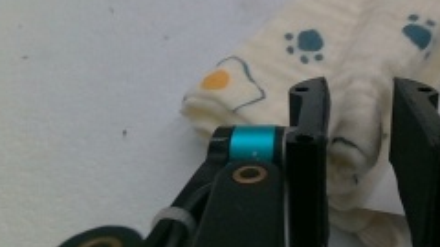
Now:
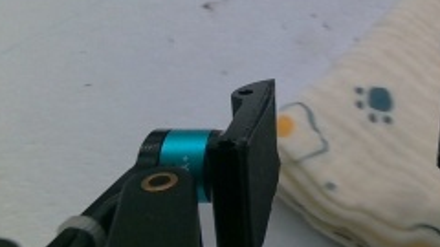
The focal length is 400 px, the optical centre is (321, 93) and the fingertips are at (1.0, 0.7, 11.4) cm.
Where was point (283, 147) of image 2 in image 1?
[219, 98]
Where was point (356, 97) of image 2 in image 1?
[287, 43]
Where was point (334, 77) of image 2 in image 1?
[265, 28]
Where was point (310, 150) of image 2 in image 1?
[248, 99]
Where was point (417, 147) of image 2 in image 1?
[348, 75]
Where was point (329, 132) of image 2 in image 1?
[265, 81]
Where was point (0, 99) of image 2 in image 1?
out of view
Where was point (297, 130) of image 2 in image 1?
[233, 82]
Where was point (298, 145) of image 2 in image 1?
[235, 96]
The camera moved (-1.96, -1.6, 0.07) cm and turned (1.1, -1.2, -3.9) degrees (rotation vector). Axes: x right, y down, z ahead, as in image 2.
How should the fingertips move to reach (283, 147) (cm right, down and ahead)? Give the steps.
Same point in image 1: (219, 98)
Lens distortion: small
With the camera's turn undone = (219, 98) rotated by (-1.1, 1.2, 3.9) degrees = (227, 99)
Shift in x = 227 - 283 = -56 px
Pixels from centre = 227 - 321 = -94 px
Depth = (focal length * move right - pixels from centre * move ahead) / shift = (400 * (-1.96) - (-94) * 0.07) / (-56) = (-784 - (-6.58)) / (-56) = -777.42 / (-56) = 13.9 cm
Right of the camera = (x - centre x) * depth / focal length = (283 - 321) * 13.9 / 400 = -1.3 cm
Down from the camera = (y - centre y) * depth / focal length = (147 - 93) * 13.9 / 400 = 1.9 cm
Offset = (right, down, depth) - fingertips = (-1.3, 1.9, 13.9) - (1.0, 0.7, 11.4) = (-2.3, 1.2, 2.5) cm
Between the fingers? no
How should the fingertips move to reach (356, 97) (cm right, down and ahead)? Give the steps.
Same point in image 1: (287, 43)
Lens distortion: small
With the camera's turn undone = (287, 43) rotated by (-1.1, 1.2, 3.9) degrees = (299, 49)
Shift in x = 299 - 356 = -57 px
Pixels from centre = 299 - 321 = -22 px
Depth = (focal length * move right - pixels from centre * move ahead) / shift = (400 * (-1.96) - (-22) * 0.07) / (-57) = (-784 - (-1.54)) / (-57) = -782.46 / (-57) = 13.7 cm
Right of the camera = (x - centre x) * depth / focal length = (356 - 321) * 13.7 / 400 = 1.2 cm
Down from the camera = (y - centre y) * depth / focal length = (97 - 93) * 13.7 / 400 = 0.1 cm
Offset = (right, down, depth) - fingertips = (1.2, 0.1, 13.7) - (1.0, 0.7, 11.4) = (0.2, -0.6, 2.3) cm
Between the fingers? no
